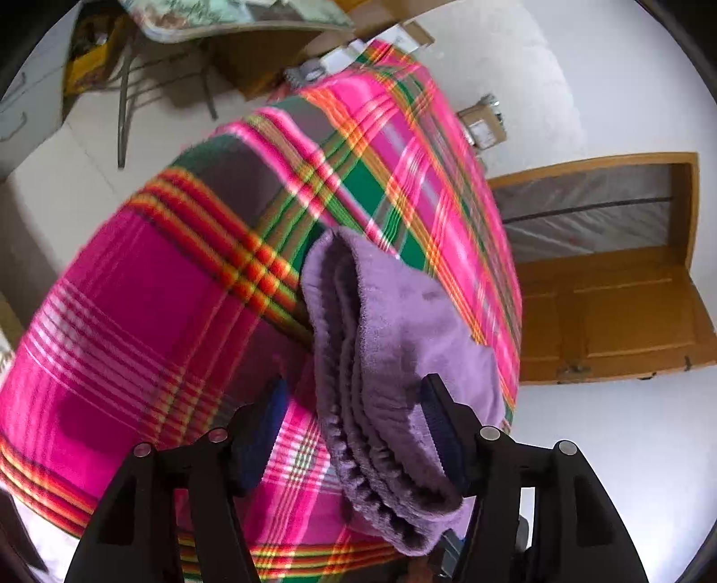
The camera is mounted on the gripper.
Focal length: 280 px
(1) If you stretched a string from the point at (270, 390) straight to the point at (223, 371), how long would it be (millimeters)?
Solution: Somewhere around 25 millimeters.
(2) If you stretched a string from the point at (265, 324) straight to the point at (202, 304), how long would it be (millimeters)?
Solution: Somewhere around 33 millimeters.
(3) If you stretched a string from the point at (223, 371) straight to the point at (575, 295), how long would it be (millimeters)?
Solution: Somewhere around 1921 millimeters.
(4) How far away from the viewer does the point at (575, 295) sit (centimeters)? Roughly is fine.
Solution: Close to 136 centimeters.
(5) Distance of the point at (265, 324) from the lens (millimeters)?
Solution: Maybe 127 millimeters.
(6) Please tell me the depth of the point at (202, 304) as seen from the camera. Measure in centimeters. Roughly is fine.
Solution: The camera is 10 centimeters from the point at (202, 304).
